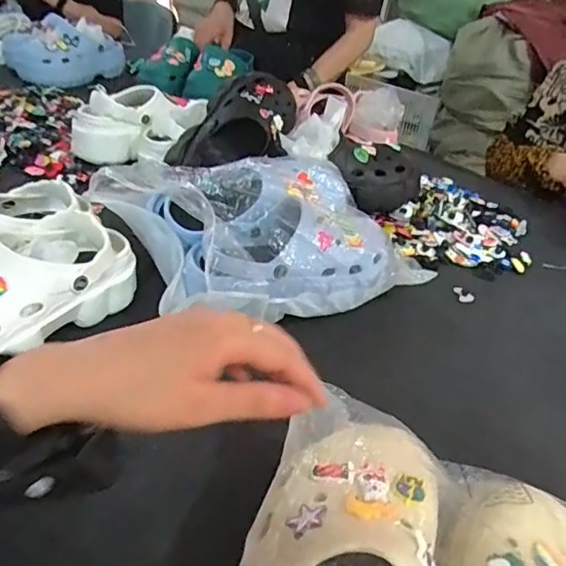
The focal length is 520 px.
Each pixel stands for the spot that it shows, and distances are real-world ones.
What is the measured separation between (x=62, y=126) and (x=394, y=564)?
0.96 meters

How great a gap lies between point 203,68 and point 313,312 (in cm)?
71.8

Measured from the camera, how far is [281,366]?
290 millimetres

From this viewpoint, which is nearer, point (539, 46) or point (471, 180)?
point (471, 180)

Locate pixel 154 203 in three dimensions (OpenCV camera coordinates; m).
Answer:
(-0.156, -0.097, 0.635)

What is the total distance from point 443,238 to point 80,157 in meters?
0.59

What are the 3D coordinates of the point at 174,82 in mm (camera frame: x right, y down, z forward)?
(-237, -438, 1147)

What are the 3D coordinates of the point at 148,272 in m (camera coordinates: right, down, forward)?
(-0.167, -0.012, 0.648)

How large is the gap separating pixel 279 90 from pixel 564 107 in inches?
23.20

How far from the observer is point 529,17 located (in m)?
2.39

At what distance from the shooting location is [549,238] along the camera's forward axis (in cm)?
83.2

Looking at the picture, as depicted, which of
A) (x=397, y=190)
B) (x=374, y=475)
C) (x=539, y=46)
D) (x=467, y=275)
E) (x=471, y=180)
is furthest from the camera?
(x=539, y=46)

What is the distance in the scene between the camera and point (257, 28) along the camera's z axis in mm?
1223

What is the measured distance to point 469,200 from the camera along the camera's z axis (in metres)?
0.90

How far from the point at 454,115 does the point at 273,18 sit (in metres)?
1.65

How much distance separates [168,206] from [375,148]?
0.37 meters

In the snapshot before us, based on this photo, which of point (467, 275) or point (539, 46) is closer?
point (467, 275)

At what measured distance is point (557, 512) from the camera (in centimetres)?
34.8

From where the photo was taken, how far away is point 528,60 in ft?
7.57

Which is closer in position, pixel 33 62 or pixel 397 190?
pixel 397 190

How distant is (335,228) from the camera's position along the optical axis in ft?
2.00

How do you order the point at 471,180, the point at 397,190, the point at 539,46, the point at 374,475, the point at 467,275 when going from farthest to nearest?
the point at 539,46, the point at 471,180, the point at 397,190, the point at 467,275, the point at 374,475

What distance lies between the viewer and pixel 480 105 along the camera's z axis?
2.37 metres
